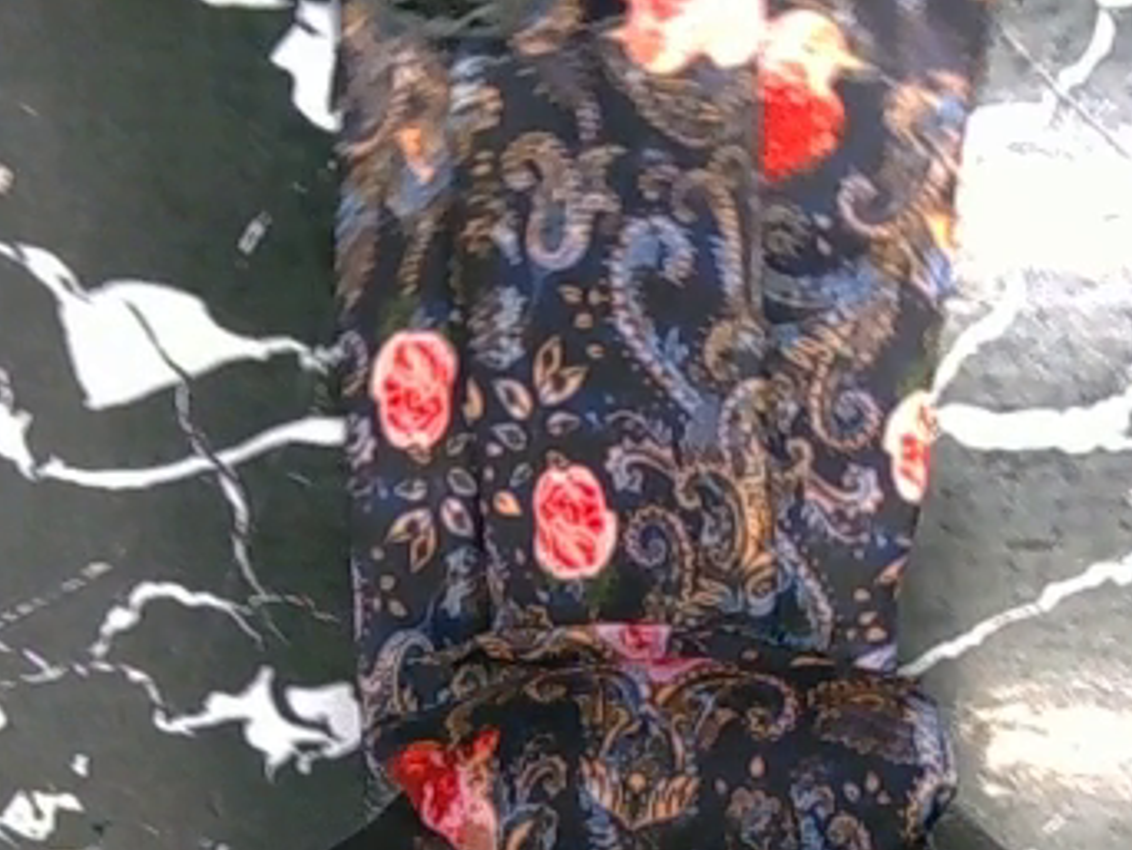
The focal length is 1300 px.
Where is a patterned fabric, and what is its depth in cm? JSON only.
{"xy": [650, 226], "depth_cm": 12.9}
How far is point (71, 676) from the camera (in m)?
0.16
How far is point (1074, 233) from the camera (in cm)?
14.1
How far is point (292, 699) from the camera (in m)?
0.16
